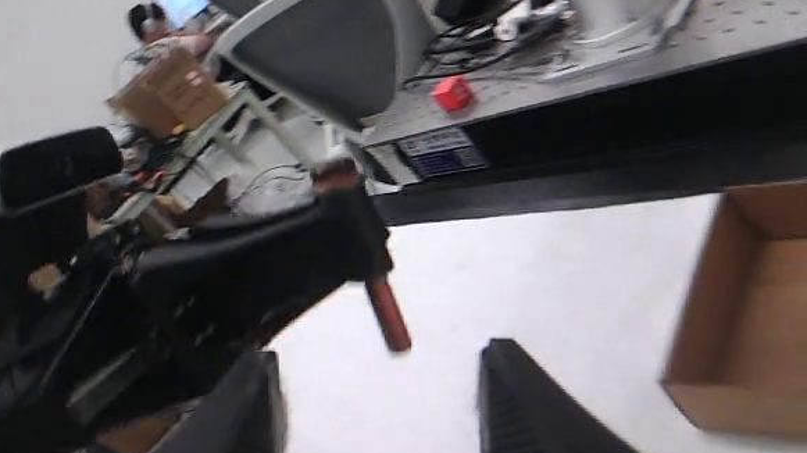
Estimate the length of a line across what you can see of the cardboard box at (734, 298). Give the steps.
Real size ≈ 15.3 cm
Edge pixels: (734, 189), (734, 431)
Apparent size = 431 − 189 = 242 px
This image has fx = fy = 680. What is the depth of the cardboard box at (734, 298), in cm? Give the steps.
Depth = focal length × real size / apparent size = 680 × 15.3 / 242 = 43.0 cm
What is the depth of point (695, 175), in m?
0.575
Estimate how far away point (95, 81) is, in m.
3.782
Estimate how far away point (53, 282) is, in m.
0.272
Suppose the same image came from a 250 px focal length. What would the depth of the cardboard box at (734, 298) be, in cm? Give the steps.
Depth = focal length × real size / apparent size = 250 × 15.3 / 242 = 15.8 cm
